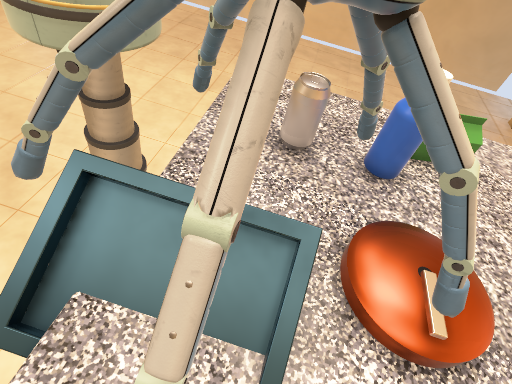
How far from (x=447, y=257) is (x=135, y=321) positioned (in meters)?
0.280

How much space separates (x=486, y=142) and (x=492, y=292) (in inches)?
16.56

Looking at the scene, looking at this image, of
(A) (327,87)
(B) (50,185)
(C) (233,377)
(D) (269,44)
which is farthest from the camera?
(B) (50,185)

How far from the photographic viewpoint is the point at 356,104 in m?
0.693

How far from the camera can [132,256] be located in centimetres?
32.3

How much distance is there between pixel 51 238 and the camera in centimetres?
30.8

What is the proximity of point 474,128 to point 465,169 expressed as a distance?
0.555 m

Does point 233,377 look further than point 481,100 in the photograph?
No

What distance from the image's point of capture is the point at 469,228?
135 mm

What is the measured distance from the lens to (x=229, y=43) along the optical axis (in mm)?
2931

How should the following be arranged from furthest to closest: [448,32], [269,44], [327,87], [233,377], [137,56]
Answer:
[448,32], [137,56], [327,87], [233,377], [269,44]

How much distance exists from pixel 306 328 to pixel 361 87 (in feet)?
9.384

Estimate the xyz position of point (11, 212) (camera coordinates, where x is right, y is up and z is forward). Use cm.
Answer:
(-106.0, -8.9, 132.6)

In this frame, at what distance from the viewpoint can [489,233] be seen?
48.4 cm

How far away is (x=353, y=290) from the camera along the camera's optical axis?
348 millimetres

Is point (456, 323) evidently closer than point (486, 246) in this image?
Yes

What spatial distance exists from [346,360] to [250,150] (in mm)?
309

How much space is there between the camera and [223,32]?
21.4cm

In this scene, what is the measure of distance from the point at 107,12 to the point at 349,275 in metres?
0.336

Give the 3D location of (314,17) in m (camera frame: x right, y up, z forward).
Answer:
(0.631, 1.882, 3.297)

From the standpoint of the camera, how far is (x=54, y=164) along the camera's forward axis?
154.7cm

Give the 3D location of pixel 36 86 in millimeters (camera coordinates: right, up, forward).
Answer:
(-1399, 672, 1948)
